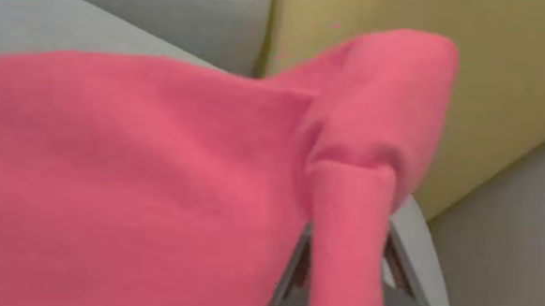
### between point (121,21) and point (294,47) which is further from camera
Point (294,47)

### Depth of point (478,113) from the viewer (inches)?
18.8 inches

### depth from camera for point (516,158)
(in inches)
21.1 inches

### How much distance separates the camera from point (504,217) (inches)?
21.6 inches

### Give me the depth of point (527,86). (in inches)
17.6 inches

